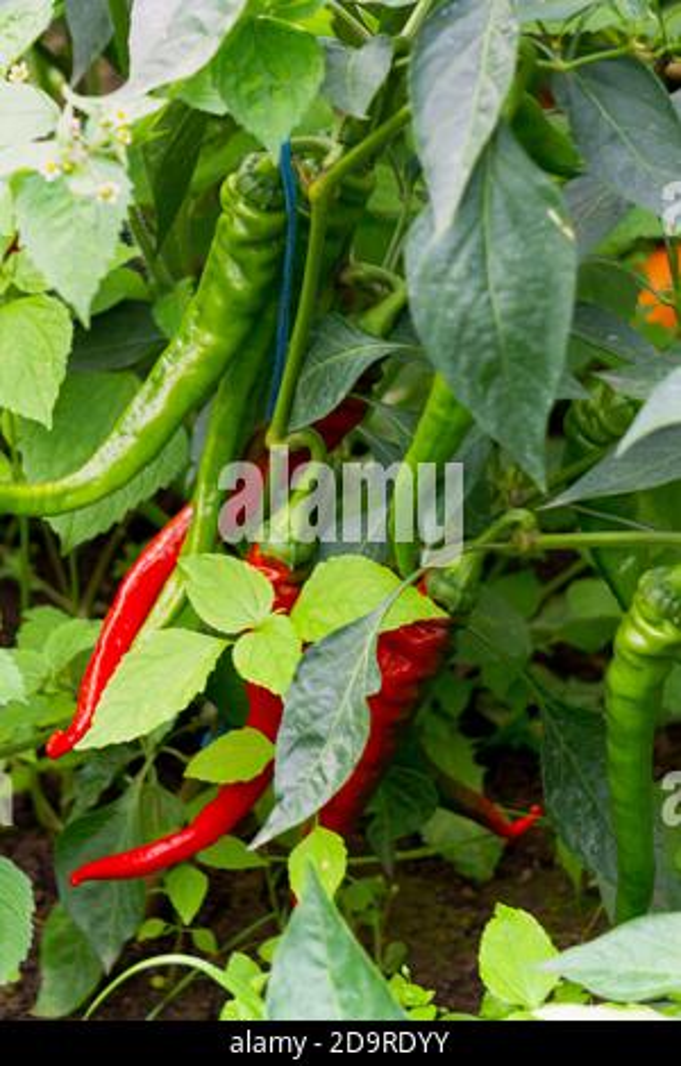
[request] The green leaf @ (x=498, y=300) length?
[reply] roughly 0.4 ft
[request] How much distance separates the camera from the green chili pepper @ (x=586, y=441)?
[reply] roughly 4.5 ft
